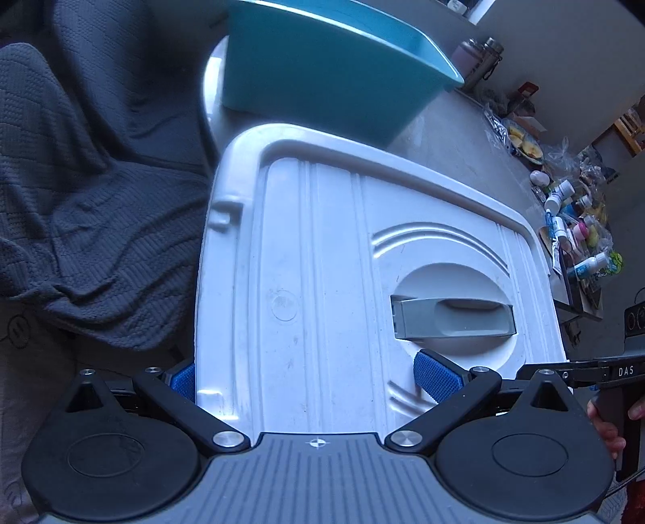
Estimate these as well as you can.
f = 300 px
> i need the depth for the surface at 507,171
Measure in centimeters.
I'd estimate 64 cm.
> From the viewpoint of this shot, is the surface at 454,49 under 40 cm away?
Nope
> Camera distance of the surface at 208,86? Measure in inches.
Approximately 14 in.
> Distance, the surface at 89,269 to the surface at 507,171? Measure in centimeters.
Somewhere around 99 cm.
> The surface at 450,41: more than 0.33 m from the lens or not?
Yep
